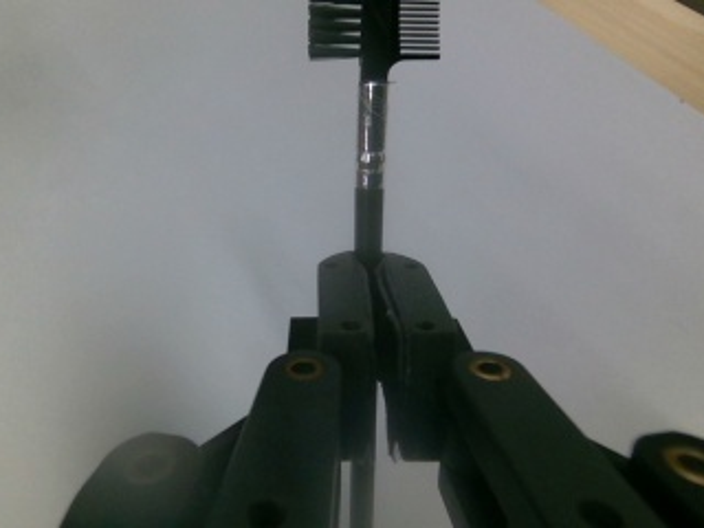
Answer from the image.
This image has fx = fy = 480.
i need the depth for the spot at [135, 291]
20.9 cm
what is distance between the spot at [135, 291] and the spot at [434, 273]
13.3 cm
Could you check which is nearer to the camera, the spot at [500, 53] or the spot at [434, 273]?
the spot at [434, 273]
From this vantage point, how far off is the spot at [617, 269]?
20.9 cm
